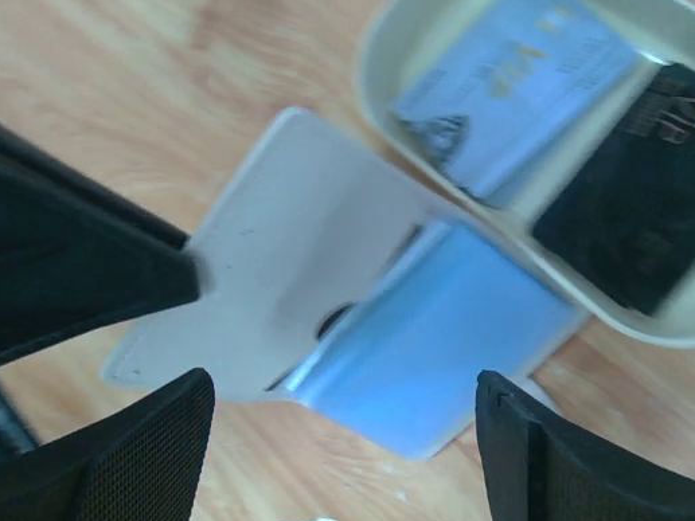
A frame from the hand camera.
Could you check if the pale blue credit card near (537, 59) is to the left or right of the black card near (694, 147) in this image?
A: right
B: left
=> B
Considering only the image's vertical axis, to reach the pale blue credit card near (537, 59), which way does the black card near (694, 147) need to move?
A: up
B: down
=> A
After the gripper moves 8.4 inches in its pointing direction, are the fingertips short of the point level with the black card near (694, 147)?
A: Yes
B: No
=> B
